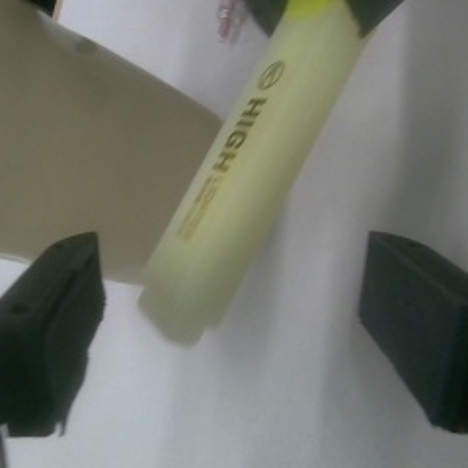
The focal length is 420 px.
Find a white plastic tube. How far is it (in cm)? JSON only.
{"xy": [234, 195], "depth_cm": 9.5}
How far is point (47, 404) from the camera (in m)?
0.068
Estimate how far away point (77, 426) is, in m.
0.238
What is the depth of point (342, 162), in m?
0.149
